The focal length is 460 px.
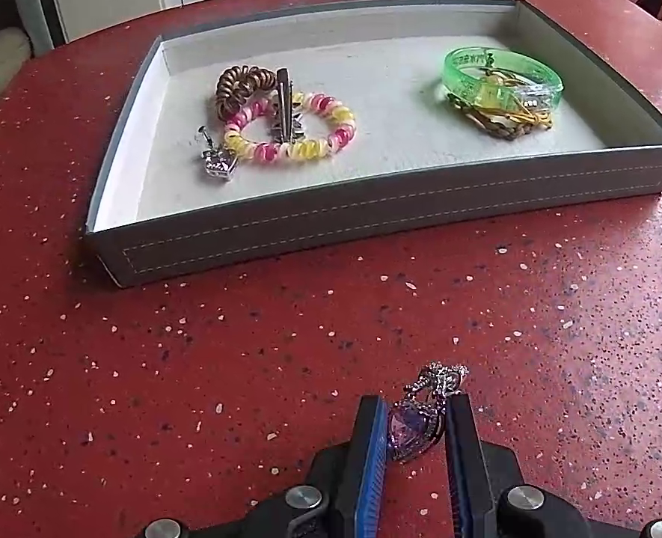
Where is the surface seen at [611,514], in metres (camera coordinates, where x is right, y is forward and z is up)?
(0.090, 0.116, -0.082)

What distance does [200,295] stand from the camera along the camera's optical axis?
0.188m

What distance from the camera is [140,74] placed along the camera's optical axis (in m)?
0.258

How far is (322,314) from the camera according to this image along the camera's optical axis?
0.584 ft

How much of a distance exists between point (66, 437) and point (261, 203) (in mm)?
121

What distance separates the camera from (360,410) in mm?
110

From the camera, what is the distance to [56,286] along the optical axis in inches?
7.95

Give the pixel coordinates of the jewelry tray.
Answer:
(390, 216)

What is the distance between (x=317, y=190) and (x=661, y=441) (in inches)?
6.30

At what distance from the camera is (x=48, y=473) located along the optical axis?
0.144 m

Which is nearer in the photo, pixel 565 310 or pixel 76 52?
pixel 565 310

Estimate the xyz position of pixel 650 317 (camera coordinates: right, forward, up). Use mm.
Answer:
(134, 161, -20)

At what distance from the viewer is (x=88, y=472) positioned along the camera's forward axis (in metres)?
0.144

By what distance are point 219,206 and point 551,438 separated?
145 mm

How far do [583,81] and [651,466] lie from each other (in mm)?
250

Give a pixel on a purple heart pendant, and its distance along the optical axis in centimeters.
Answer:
(410,428), 12.4 centimeters

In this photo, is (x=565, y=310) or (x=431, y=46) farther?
(x=431, y=46)

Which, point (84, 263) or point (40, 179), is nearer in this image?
point (84, 263)

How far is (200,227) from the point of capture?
0.174 metres
